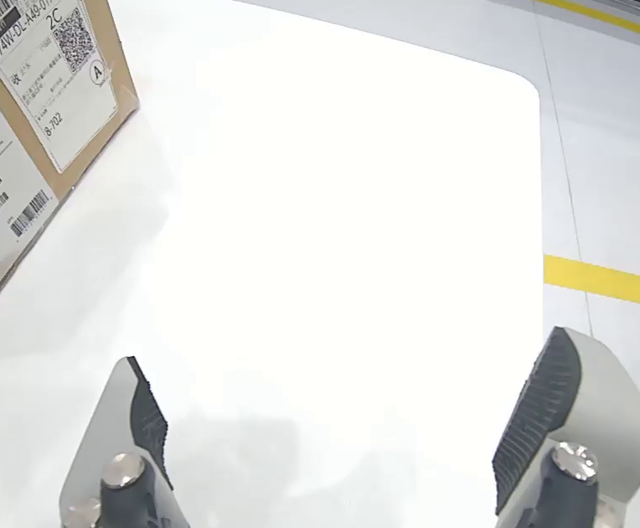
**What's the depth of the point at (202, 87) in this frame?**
Depth: 366mm.

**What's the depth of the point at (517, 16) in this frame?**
Depth: 1810mm.

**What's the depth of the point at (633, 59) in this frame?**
Depth: 1730mm.

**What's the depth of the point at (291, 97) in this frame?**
Depth: 366mm.

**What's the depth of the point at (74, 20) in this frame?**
Depth: 267mm.

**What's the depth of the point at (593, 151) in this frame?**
Depth: 1360mm.

